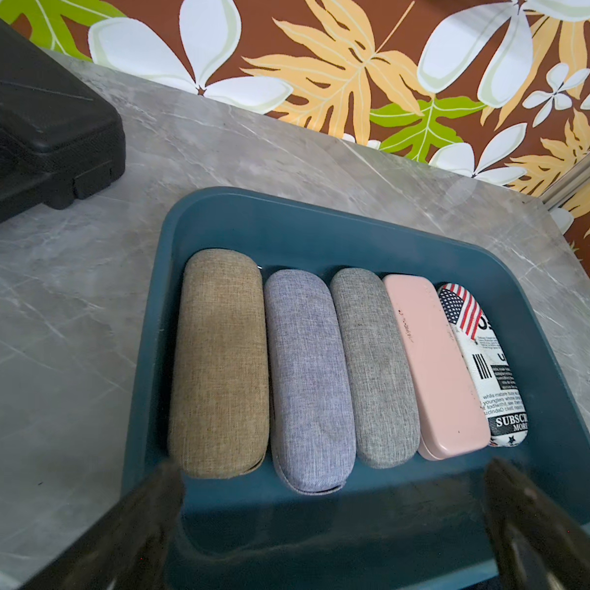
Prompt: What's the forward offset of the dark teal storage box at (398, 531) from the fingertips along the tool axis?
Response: 3.2 inches more.

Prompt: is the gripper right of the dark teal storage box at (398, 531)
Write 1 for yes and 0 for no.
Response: 0

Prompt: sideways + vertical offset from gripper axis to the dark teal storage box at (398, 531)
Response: Shift 2.0 inches to the right and 6.8 inches down.

